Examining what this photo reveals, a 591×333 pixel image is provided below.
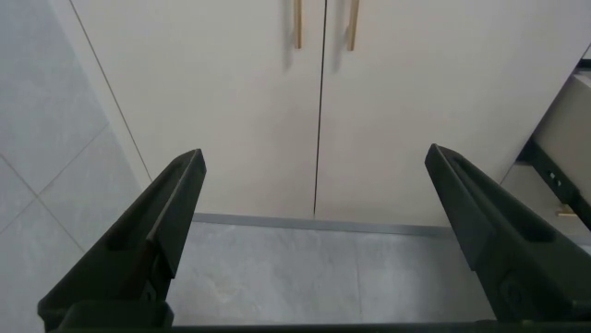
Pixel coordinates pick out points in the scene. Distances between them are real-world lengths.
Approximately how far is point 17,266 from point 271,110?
46.7cm

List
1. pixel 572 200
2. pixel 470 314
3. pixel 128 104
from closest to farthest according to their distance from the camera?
pixel 572 200
pixel 128 104
pixel 470 314

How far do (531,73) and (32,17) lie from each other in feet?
2.550

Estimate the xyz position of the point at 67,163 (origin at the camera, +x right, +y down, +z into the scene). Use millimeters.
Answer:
(-394, -21, 510)

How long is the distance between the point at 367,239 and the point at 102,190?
2.168 feet

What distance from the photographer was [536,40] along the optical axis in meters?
0.430

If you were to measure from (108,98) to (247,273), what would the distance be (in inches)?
20.14

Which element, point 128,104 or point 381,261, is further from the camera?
point 381,261

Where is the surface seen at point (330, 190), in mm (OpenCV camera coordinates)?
(85, 35, 685)

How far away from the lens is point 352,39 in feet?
1.422

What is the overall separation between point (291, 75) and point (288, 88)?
2.5cm

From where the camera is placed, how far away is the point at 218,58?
1.626 ft

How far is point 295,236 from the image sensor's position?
2.786ft

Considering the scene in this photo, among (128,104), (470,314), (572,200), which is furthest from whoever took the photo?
(470,314)

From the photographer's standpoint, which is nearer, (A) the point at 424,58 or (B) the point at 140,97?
(A) the point at 424,58

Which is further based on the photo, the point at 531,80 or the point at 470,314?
the point at 470,314

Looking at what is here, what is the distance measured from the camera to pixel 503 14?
41.1 centimetres

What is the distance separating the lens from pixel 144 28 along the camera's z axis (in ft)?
1.540

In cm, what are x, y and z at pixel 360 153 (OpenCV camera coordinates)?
(13.8, -4.4, 60.6)

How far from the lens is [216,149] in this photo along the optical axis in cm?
62.8

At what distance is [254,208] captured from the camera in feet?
2.452

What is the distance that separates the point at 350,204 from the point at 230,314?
383 millimetres

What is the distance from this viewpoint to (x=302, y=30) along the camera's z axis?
1.496ft
